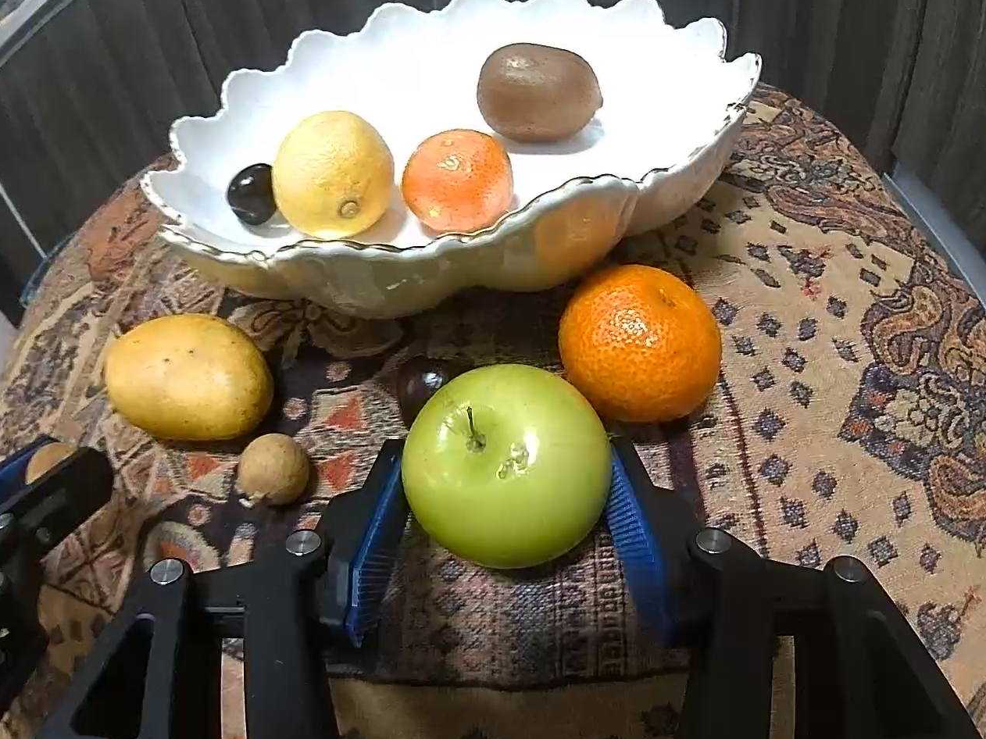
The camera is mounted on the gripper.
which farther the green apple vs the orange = orange
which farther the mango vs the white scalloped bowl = mango
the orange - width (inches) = 1.8
